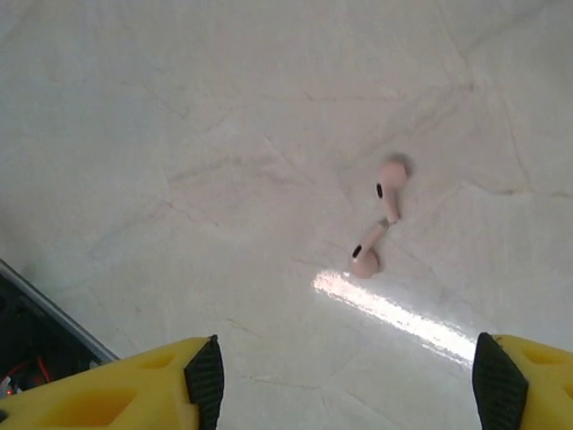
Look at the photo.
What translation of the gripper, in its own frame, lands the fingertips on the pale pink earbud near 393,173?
Right: 27 millimetres, down: 29 millimetres, forward: 156 millimetres.
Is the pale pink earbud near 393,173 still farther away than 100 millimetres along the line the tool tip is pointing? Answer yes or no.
Yes.
